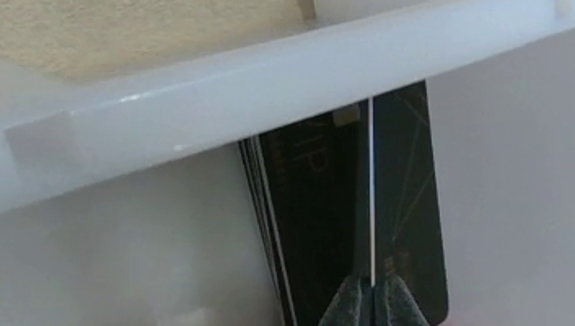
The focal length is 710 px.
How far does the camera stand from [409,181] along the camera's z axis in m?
0.199

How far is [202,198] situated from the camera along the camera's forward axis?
0.178 metres

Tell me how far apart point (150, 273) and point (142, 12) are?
60mm

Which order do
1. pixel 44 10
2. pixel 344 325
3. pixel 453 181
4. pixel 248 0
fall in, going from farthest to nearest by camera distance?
pixel 453 181, pixel 248 0, pixel 44 10, pixel 344 325

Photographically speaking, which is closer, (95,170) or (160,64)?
(95,170)

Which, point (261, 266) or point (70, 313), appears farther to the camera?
point (261, 266)

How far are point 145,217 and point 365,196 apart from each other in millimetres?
58

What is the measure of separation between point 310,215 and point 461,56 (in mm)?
82

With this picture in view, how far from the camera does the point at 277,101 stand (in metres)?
0.096

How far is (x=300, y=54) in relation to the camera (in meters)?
0.096

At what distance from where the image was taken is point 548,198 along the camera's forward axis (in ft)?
0.553

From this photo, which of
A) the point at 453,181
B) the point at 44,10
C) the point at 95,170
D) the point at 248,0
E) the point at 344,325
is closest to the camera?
the point at 95,170

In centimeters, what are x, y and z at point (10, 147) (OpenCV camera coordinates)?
(-2.9, -0.1, 8.0)

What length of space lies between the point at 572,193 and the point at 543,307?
0.037 meters

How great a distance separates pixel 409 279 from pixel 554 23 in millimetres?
105

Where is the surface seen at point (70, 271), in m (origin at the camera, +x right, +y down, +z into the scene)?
(-0.048, 0.025, 0.164)

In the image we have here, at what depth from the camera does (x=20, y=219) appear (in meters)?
0.157

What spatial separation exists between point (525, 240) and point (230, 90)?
116mm

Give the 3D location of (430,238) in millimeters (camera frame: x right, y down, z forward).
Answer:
(43, 23, 207)

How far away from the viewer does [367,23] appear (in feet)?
0.339

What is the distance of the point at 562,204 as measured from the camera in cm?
16.5

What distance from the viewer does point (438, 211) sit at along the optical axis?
20.7 cm
